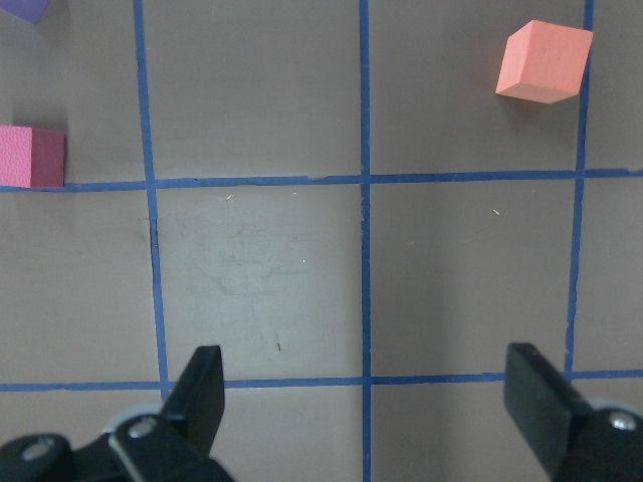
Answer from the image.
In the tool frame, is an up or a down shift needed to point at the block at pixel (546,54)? up
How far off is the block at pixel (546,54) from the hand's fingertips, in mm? 412 mm
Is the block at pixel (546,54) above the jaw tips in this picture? yes
